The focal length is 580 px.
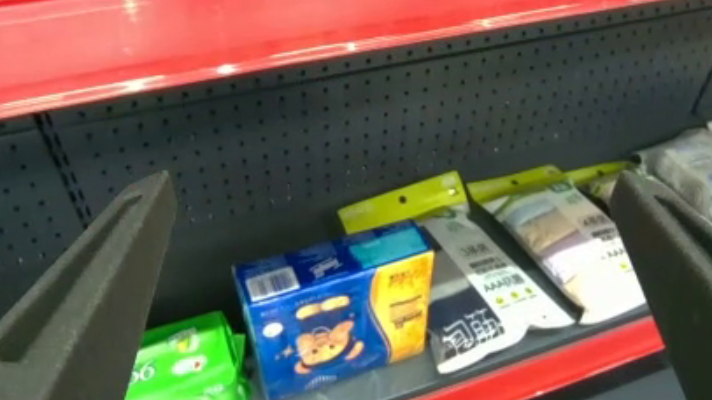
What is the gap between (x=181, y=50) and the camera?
222 millimetres

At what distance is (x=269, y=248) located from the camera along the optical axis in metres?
0.69

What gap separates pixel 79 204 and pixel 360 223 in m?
0.30

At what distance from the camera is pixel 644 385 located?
0.96m

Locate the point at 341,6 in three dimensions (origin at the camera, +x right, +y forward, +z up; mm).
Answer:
(-6, 237, 80)

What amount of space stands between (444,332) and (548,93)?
0.34m

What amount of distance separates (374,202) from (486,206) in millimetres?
143

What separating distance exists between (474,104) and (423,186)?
115mm

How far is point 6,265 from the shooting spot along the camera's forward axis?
1.917 feet

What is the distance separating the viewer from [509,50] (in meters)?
0.65

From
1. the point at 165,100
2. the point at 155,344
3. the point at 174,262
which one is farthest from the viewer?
the point at 174,262

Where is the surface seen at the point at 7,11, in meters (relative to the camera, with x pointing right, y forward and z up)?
(-0.122, 0.201, 0.066)

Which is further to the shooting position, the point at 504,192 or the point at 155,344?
the point at 504,192

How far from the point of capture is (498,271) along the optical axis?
23.66 inches

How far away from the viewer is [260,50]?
0.759ft

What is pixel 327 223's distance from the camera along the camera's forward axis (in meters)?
0.70

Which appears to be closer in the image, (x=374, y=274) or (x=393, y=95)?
(x=374, y=274)
